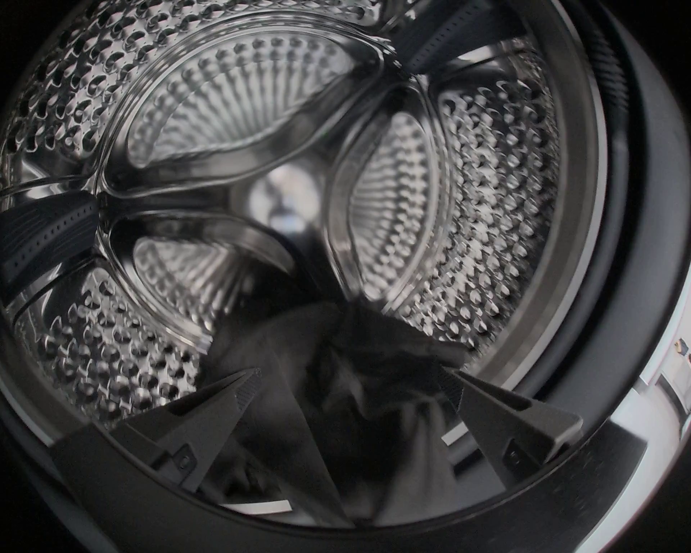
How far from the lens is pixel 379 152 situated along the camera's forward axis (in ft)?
0.668

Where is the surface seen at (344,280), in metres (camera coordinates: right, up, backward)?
(-0.001, -0.005, -0.254)

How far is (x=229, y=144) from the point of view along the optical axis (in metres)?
0.139

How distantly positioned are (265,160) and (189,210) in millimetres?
97

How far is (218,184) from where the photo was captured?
0.502ft

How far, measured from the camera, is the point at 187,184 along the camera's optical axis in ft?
0.469

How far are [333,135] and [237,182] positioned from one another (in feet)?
0.356

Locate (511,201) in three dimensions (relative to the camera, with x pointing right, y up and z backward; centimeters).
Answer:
(18.5, 8.4, -15.6)

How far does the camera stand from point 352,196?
21.3 cm

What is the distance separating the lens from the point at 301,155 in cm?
16.4

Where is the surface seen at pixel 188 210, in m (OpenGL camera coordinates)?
(-0.166, 0.071, -0.156)

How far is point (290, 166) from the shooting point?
0.165 metres

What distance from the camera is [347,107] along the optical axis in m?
0.157

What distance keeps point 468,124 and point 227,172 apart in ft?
0.916

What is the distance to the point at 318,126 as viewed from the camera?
0.157m

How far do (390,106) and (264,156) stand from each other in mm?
165
